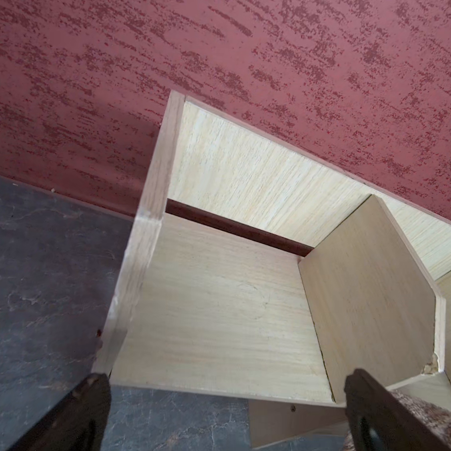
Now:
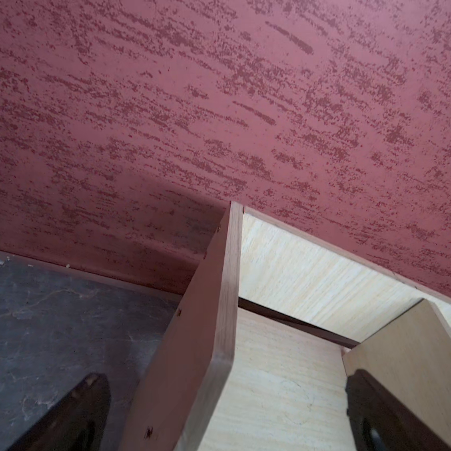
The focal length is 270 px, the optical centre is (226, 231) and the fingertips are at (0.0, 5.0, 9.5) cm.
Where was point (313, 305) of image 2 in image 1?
[267, 210]
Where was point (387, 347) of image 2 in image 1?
[337, 245]
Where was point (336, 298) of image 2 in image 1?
[289, 200]
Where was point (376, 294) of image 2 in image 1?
[327, 192]
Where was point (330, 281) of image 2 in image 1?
[282, 181]
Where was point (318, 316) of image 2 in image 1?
[273, 221]
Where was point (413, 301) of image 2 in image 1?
[362, 198]
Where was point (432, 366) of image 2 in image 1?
[375, 252]
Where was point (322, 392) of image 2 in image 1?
[277, 293]
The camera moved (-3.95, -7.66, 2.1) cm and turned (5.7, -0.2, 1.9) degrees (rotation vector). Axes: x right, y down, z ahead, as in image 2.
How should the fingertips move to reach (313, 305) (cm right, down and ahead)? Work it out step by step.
In image 1: (267, 210)
Lens distortion: small, but non-square pixels can throw off triangulation
Estimated depth ≈ 26.5 cm
Right of the camera ≈ 8.5 cm
Down from the camera ≈ 6.8 cm
Offset = (right, down, depth) − fingertips = (8.5, 6.8, 26.5) − (0.0, 5.0, 9.5) = (8.5, 1.8, 17.0) cm
Would closing now pinch that exact spot? no
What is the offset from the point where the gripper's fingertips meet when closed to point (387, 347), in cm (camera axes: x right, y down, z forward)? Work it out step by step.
In image 1: (337, 245)
Lens distortion: small
Corrected for the turn = (337, 245) rotated by (-5.7, 0.2, -1.9) degrees = (340, 268)
Disparity in y = 268 − 347 = -79 px
Pixels from centre = 268 − 231 = 37 px
Depth = (focal length × move down − pixels from centre × move ahead) / disparity = (270 × (-7.66) − 37 × 2.1) / (-79) = (-2068.2 − 77.7) / (-79) = -2145.9 / (-79) = 27.2 cm
Right of the camera ≈ 16.3 cm
Down from the camera ≈ 11.0 cm
Offset = (right, down, depth) − fingertips = (16.3, 11.0, 27.2) − (0.0, 5.0, 9.5) = (16.3, 6.0, 17.7) cm
Would closing now pinch that exact spot? no
